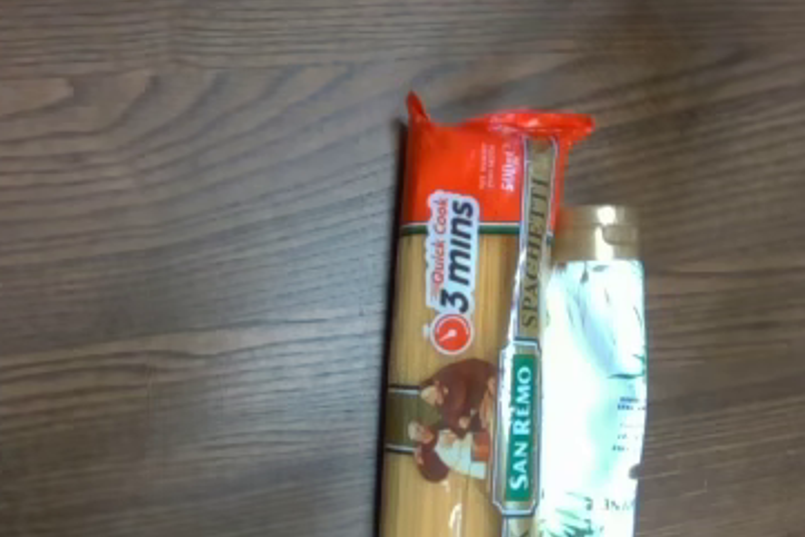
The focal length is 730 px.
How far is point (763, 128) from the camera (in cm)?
41.9
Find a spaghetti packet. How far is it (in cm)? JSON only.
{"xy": [462, 440], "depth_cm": 33.4}
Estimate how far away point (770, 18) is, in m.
0.420
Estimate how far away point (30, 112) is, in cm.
32.6
